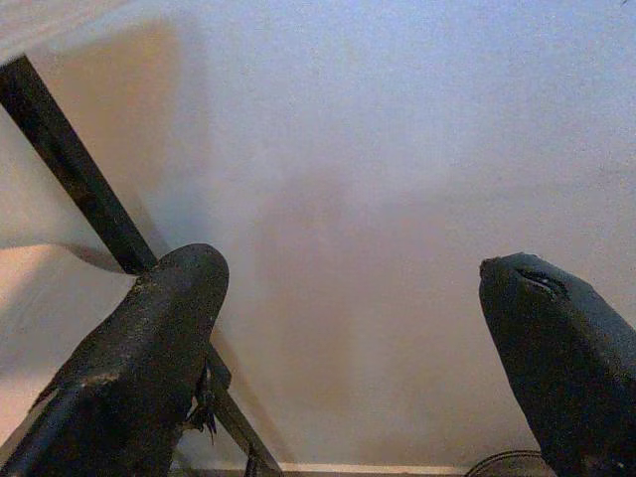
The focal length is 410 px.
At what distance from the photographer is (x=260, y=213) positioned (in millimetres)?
366

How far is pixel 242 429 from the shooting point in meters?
0.535

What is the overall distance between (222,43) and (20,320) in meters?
0.264

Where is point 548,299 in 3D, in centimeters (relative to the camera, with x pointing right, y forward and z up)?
(4.2, 7.4, -1.1)

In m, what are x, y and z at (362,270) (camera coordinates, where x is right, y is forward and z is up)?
(0.041, 0.407, -0.033)

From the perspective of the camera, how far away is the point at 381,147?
311mm

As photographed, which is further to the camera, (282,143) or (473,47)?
(282,143)

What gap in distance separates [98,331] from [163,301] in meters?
0.011

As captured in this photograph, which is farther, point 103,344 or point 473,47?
point 473,47

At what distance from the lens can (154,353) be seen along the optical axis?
64 millimetres

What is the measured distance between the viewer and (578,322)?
0.067m

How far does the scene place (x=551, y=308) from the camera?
0.072 metres

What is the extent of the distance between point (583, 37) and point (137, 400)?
30.5 centimetres

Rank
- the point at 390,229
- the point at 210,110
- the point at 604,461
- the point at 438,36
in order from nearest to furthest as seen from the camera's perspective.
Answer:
the point at 604,461, the point at 438,36, the point at 210,110, the point at 390,229

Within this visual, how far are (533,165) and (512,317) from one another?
0.268 meters

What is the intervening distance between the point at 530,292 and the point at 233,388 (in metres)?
0.605

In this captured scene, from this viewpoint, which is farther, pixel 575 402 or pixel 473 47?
pixel 473 47

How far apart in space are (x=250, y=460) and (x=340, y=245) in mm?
374

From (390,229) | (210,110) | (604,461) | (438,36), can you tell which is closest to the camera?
(604,461)

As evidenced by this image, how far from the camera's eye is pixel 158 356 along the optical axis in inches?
2.57

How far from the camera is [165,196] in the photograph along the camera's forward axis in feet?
1.189

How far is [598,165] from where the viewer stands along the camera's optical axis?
30.6 centimetres

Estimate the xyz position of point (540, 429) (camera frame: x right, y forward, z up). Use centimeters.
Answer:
(4.0, 7.4, -3.5)
